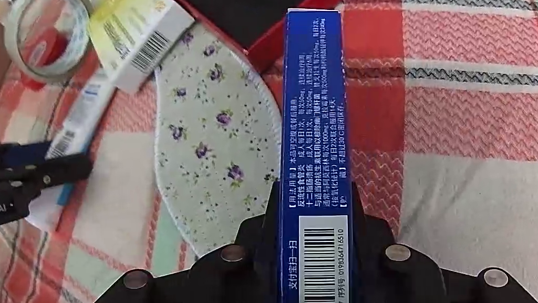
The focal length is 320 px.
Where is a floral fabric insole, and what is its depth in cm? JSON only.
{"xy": [211, 127], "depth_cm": 16.4}
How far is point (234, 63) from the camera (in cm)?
18.4
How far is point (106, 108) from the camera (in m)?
0.198
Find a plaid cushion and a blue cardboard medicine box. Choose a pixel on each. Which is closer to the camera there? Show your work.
Plaid cushion: pixel (526, 117), depth ~ 12.6 cm
Blue cardboard medicine box: pixel (313, 169), depth ~ 8.5 cm
Compare the depths: 8.5 < 12.6
Answer: blue cardboard medicine box
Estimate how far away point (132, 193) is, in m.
0.158
